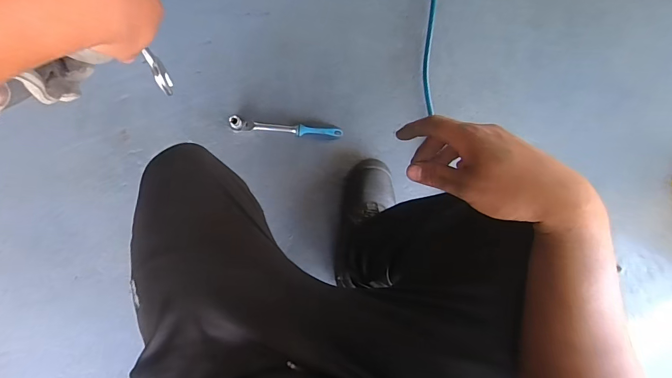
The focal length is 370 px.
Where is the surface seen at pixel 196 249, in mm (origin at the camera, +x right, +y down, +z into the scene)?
(-177, 77, 467)

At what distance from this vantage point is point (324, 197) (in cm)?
81.1

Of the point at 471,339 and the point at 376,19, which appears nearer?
the point at 471,339

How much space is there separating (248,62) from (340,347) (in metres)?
0.631

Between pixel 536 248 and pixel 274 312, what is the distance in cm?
29.8

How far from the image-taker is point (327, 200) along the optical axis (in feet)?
2.667

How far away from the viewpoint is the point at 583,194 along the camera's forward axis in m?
0.274

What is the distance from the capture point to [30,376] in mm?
751

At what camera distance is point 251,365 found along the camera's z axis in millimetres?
432

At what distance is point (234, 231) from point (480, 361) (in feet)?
1.055

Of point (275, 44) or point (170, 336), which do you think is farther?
point (275, 44)

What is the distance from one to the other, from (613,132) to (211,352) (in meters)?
1.104

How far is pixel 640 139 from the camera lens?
0.952m

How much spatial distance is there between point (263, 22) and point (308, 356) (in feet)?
2.263

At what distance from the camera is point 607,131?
98.4cm

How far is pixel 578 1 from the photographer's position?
0.864m

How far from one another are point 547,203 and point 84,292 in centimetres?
86.7

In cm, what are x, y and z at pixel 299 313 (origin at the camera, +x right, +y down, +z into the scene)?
(-4.5, 15.4, 45.4)

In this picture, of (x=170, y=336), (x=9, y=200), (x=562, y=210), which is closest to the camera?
(x=562, y=210)

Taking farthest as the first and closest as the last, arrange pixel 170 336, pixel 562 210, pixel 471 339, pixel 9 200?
pixel 9 200
pixel 170 336
pixel 471 339
pixel 562 210

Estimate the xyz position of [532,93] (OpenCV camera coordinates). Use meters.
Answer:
(0.487, -0.237, 0.910)

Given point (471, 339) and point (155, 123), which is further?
point (155, 123)

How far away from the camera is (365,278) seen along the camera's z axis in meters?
0.684
